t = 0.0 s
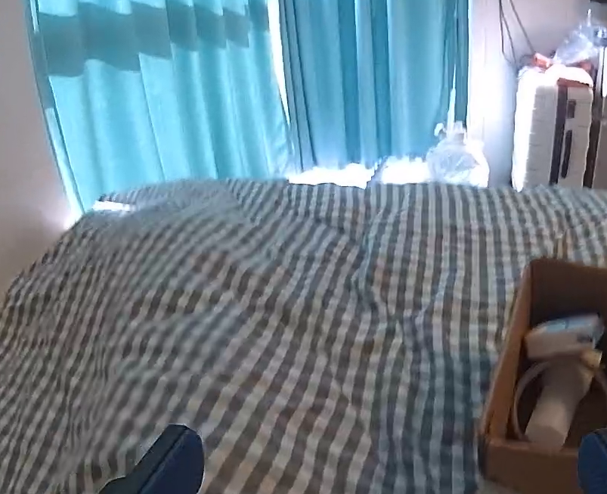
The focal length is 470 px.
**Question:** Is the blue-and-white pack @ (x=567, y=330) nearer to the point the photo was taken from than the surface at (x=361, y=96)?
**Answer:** yes

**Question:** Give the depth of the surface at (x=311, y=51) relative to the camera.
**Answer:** 222.5 cm

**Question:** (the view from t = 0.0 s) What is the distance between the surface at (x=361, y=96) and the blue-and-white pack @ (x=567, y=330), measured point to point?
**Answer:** 218.1 cm

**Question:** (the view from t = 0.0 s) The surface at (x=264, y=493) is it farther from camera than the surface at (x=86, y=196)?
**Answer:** no

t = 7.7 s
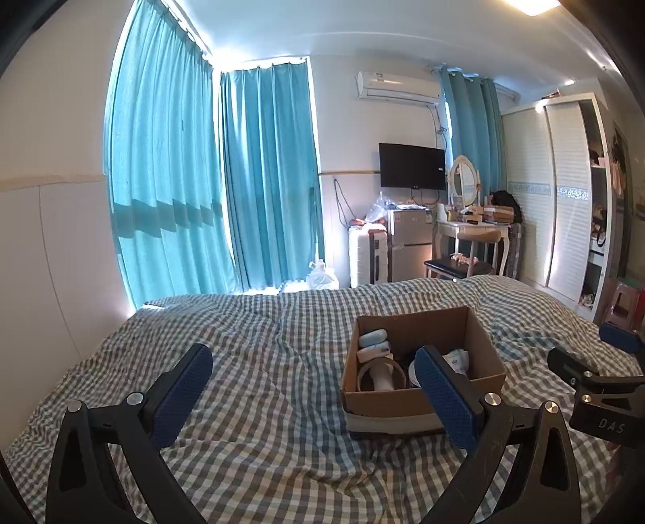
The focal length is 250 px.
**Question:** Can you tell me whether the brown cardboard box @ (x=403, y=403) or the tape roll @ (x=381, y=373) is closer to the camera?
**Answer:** the brown cardboard box

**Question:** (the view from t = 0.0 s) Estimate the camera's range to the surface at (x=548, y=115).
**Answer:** 164.4 cm

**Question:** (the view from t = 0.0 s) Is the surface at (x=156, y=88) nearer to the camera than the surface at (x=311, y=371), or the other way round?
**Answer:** the surface at (x=311, y=371)

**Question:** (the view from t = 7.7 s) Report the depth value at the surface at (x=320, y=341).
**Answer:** 53.0 cm

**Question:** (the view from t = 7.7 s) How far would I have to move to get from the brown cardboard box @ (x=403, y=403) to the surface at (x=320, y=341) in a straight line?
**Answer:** 28.9 cm

